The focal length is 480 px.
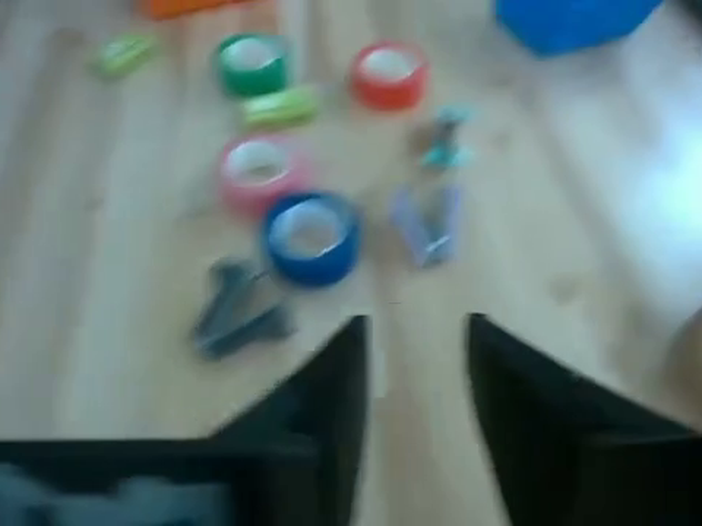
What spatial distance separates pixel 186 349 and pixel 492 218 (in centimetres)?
22.0

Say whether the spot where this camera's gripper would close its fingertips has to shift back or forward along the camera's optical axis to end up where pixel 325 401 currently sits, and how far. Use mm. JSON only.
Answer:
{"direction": "back", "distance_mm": 41}

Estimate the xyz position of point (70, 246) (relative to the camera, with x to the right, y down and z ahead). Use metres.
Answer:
(-0.182, -0.011, 0.320)

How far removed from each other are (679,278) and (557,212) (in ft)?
0.302

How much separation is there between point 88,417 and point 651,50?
56.8 cm

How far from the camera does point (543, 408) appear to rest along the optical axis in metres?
0.064

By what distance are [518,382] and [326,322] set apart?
0.732 ft

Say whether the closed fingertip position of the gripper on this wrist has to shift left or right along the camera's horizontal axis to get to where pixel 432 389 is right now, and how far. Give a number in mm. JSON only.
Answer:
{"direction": "right", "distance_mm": 29}

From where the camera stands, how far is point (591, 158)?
1.219 ft

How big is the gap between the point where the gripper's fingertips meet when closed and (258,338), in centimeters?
18.5

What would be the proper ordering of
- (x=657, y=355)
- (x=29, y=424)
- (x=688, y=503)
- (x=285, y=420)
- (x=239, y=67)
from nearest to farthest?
1. (x=688, y=503)
2. (x=285, y=420)
3. (x=29, y=424)
4. (x=657, y=355)
5. (x=239, y=67)

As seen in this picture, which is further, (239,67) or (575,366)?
(239,67)

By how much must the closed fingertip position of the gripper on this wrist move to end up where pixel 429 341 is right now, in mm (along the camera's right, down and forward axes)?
(30, 29, 176)

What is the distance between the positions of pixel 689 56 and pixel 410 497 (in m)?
0.499

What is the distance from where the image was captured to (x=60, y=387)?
26.9cm

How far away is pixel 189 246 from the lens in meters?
0.321

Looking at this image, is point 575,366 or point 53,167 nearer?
point 575,366

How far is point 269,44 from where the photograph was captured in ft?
1.334

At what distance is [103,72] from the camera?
0.414m

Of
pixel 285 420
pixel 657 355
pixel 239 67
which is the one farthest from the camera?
pixel 239 67

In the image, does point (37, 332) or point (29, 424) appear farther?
point (37, 332)

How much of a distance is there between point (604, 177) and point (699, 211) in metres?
0.074

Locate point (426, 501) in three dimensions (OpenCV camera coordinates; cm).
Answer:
(3.8, 12.1, 23.7)

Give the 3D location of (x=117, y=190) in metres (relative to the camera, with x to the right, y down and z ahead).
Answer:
(-0.165, -0.051, 0.347)

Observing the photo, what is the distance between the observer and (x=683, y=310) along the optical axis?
29.6 cm

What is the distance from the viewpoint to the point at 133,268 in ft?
1.022

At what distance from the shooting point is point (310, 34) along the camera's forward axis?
46.0 centimetres
